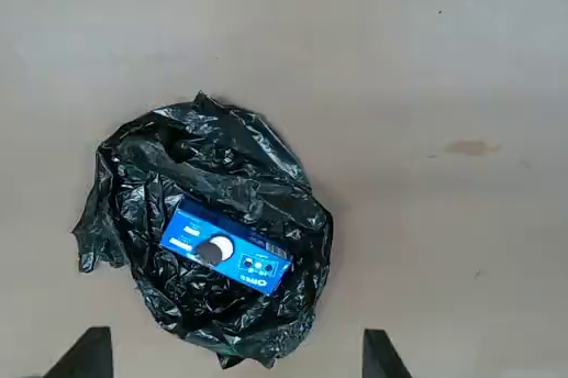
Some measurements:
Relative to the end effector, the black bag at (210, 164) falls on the left.
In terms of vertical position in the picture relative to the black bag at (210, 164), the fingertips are further down.
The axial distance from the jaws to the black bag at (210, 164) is 37.2 cm.
